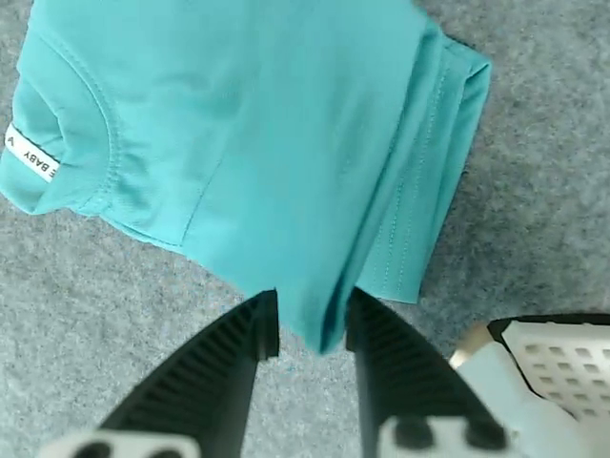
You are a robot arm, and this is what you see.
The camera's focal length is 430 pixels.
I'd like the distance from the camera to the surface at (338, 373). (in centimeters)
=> 22.9
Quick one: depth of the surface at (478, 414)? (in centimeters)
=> 8.2
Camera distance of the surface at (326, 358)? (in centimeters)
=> 22.8
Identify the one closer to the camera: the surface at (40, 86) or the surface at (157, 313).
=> surface at (40, 86)
